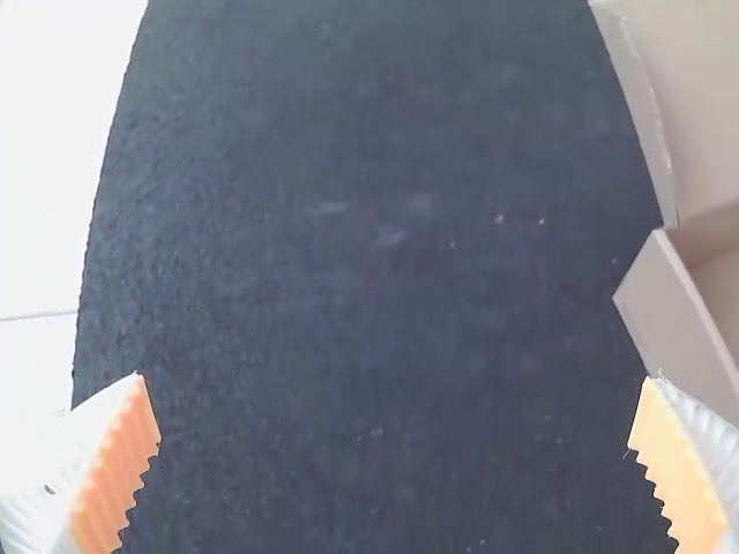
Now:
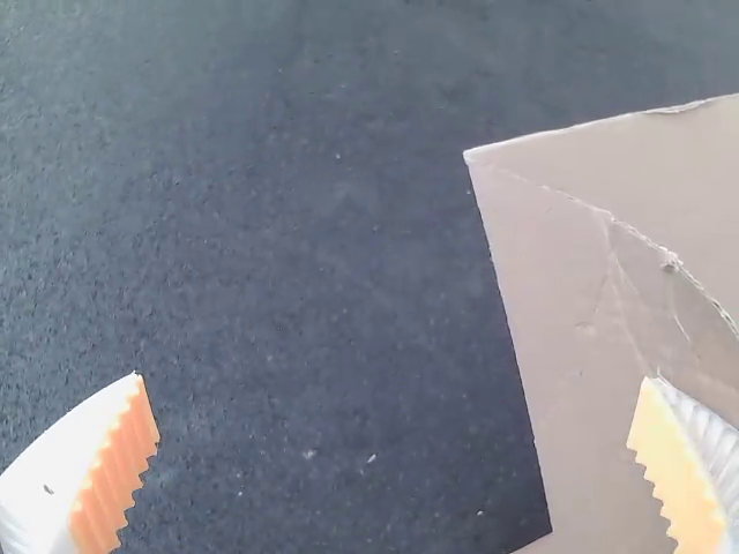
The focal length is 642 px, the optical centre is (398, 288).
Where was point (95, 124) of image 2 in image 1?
[320, 29]
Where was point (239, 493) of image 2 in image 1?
[452, 243]
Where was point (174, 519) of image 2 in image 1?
[404, 263]
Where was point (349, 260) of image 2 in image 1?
[517, 110]
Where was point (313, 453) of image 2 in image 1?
[502, 218]
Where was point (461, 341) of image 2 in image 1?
[593, 158]
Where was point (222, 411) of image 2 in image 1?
[439, 193]
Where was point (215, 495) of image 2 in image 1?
[434, 245]
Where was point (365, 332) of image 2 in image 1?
[531, 150]
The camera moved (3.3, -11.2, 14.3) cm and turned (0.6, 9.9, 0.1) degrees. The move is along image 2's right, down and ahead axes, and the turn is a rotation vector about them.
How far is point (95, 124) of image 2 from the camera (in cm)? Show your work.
In image 1: (320, 29)
Lens distortion: too large to triangulate
Estimated depth ~ 33.1 cm
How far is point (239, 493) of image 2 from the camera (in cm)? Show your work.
In image 1: (452, 243)
Lens distortion: too large to triangulate
Estimated depth ~ 25.5 cm
